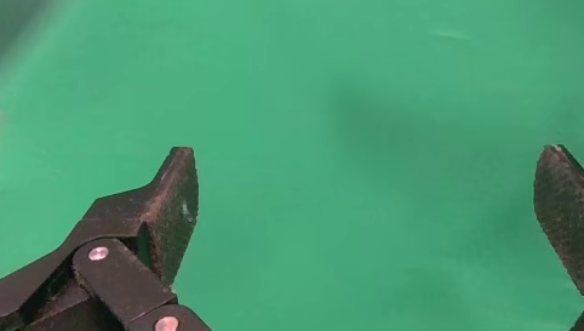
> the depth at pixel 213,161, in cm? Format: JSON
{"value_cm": 27.6}
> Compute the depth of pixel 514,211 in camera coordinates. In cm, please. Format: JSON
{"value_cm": 21.7}
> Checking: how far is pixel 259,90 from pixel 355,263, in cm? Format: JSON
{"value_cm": 9.6}
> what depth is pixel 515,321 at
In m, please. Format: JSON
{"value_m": 0.219}
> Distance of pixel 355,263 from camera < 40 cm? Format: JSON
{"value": true}
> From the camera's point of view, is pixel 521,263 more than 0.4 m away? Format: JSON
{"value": false}
